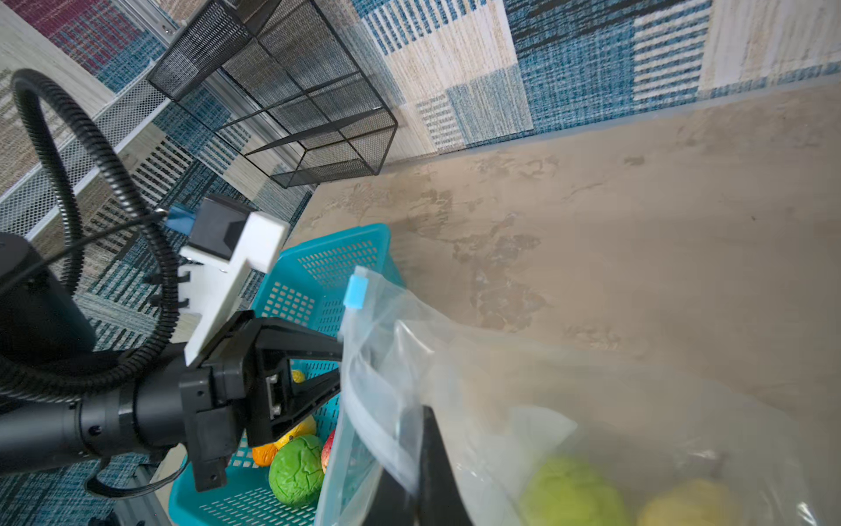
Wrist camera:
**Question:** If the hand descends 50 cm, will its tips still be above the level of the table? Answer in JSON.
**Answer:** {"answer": false}

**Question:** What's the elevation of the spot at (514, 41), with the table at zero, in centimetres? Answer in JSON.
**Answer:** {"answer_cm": 13.1}

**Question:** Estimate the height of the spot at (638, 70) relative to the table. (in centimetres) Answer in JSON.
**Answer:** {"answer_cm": 4.0}

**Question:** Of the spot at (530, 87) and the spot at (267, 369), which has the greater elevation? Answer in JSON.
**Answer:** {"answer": "spot at (267, 369)"}

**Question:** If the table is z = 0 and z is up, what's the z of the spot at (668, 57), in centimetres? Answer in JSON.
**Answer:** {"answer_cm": 4.7}

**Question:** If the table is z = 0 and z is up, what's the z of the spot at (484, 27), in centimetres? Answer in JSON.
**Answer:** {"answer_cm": 16.1}

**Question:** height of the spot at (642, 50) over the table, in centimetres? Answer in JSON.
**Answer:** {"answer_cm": 6.5}

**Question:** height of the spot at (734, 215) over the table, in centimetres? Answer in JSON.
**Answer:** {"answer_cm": 0.0}

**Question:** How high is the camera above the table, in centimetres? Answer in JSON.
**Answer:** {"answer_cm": 34.2}

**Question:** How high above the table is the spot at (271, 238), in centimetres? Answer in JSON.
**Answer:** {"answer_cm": 26.9}

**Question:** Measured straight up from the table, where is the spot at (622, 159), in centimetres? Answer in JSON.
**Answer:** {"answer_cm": 0.0}

